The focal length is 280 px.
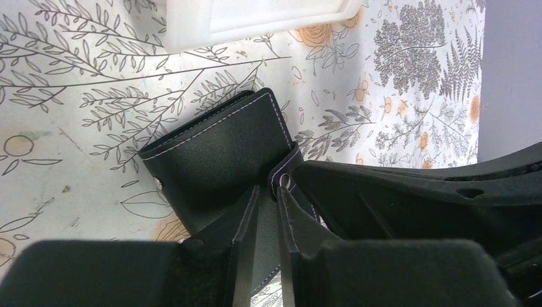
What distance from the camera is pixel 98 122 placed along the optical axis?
0.390 feet

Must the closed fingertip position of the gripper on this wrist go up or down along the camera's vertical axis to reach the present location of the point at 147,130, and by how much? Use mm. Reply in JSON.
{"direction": "up", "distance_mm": 31}

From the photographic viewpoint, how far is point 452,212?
115 millimetres

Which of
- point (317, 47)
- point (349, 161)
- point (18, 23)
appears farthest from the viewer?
point (349, 161)

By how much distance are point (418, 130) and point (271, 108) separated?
0.23 meters

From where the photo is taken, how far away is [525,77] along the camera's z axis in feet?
1.39

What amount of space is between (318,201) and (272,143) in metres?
0.04

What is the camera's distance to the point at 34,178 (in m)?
0.11

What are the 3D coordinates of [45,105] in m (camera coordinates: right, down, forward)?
(-0.090, -0.020, 0.107)

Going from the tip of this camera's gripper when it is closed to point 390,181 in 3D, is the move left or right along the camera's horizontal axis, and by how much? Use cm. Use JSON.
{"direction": "right", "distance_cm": 5.7}

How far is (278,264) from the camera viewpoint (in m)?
0.17

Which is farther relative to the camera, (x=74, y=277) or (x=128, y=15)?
(x=128, y=15)

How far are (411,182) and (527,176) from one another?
0.141ft

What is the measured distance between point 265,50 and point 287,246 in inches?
5.18

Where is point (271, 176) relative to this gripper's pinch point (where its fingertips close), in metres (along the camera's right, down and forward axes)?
(0.002, -0.008, 0.004)

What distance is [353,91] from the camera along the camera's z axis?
0.744ft

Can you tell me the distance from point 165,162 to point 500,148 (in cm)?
58.2

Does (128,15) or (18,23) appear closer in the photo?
(18,23)

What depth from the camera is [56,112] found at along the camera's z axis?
0.359 ft

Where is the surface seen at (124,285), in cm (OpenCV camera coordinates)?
(-1.7, 1.4, 3.0)

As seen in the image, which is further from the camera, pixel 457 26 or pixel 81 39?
pixel 457 26

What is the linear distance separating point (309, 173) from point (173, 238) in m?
0.08

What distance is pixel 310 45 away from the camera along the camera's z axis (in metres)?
0.19

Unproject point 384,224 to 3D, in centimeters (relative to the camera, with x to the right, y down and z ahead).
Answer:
(5.4, 3.2, 13.1)

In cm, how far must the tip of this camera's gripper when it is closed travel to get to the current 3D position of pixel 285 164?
1.9

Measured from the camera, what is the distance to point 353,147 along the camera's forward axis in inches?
9.27

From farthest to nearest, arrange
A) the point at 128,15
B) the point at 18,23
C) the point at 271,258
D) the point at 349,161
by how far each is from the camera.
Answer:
the point at 349,161, the point at 271,258, the point at 128,15, the point at 18,23
